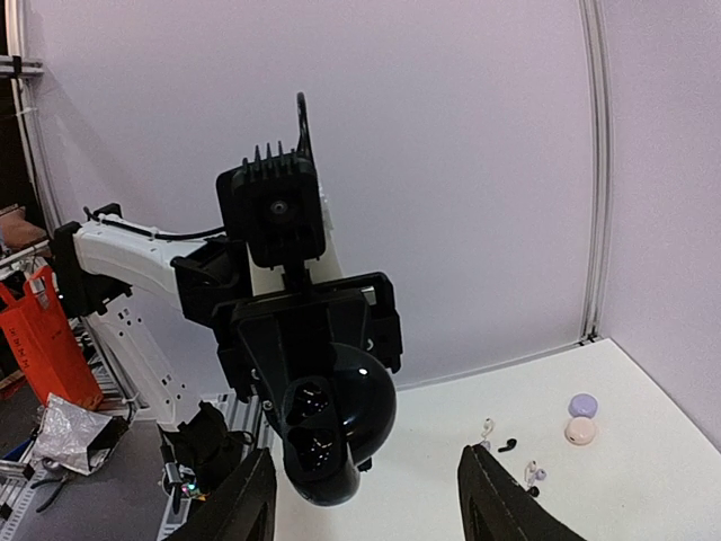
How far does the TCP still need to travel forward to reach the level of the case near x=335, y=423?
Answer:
About 2.0 cm, forward only.
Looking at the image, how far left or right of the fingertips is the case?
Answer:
0.9 cm to the left or so.
